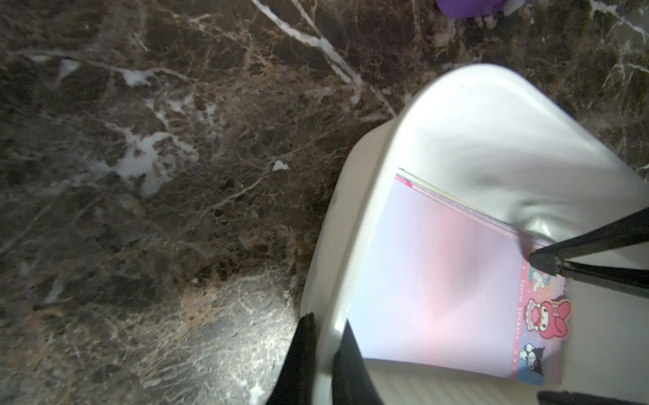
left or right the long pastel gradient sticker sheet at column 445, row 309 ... Right.
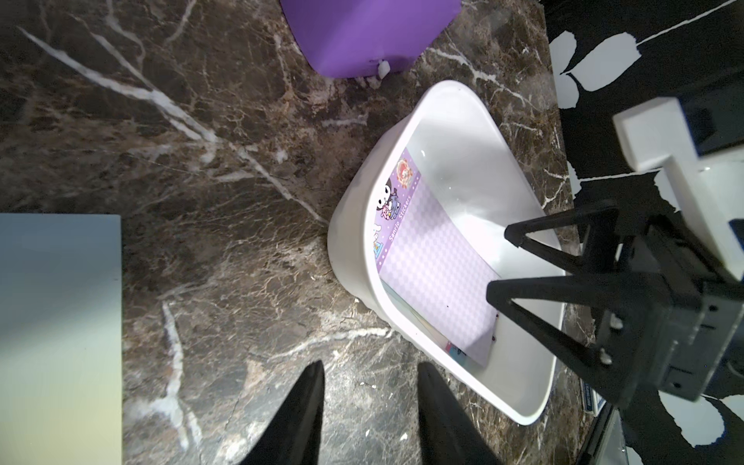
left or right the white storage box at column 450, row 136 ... Right.
